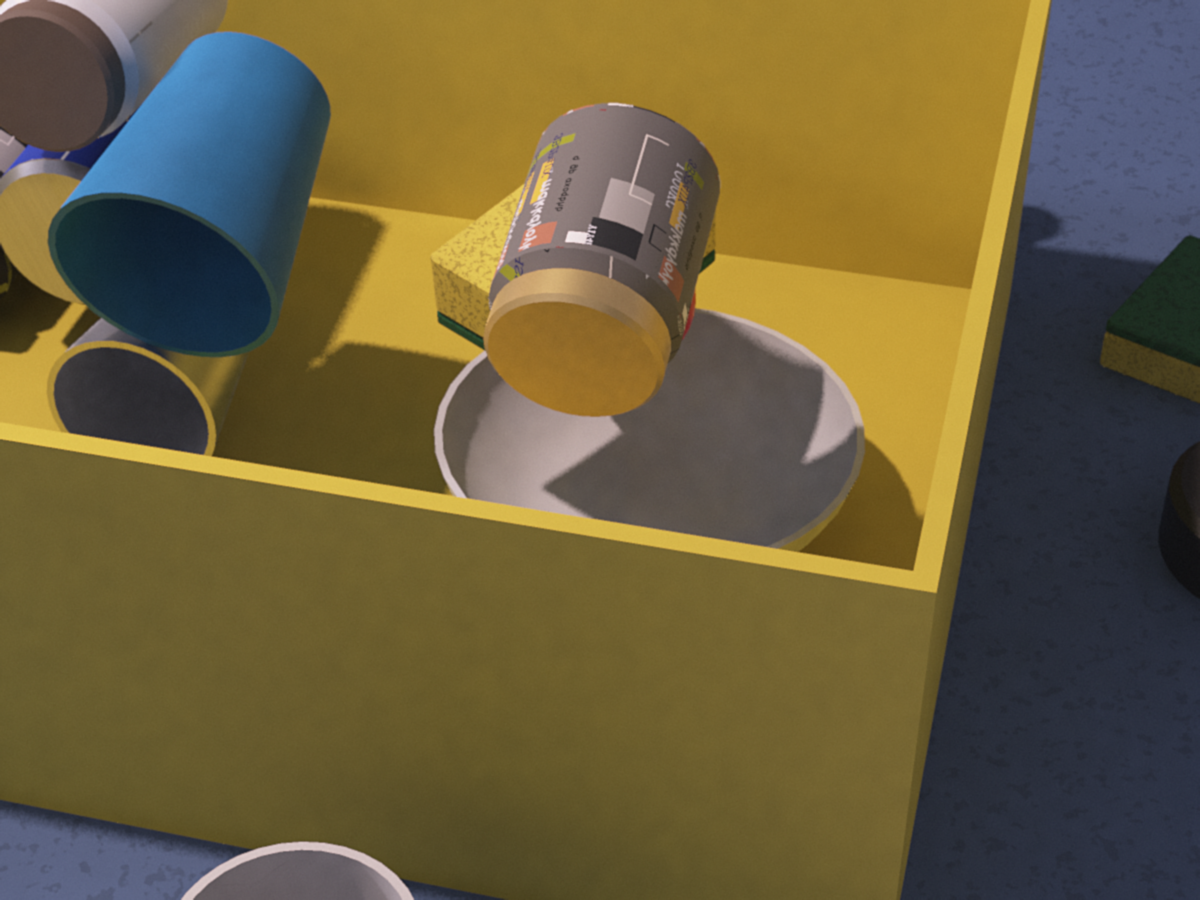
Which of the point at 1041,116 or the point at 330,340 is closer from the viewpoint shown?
the point at 330,340

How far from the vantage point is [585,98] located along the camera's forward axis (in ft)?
3.327

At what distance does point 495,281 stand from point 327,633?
0.142 metres

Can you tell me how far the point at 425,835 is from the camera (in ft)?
2.440

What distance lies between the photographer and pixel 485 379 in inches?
36.06

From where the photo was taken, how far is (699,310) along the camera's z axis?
37.00 inches

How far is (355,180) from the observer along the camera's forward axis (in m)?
1.074

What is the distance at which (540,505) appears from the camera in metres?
0.902

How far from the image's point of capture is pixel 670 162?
0.773 meters

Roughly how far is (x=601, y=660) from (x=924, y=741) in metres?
0.139

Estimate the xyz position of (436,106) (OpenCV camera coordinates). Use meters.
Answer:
(-0.076, -0.160, 1.036)

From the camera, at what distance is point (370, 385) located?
0.971 metres

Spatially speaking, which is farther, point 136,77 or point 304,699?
point 136,77

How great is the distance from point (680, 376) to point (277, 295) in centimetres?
19.3

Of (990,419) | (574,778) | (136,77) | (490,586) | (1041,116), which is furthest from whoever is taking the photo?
(1041,116)

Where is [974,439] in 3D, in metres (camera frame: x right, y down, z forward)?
(0.132, -0.004, 0.787)

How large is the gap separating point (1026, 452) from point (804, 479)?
107mm
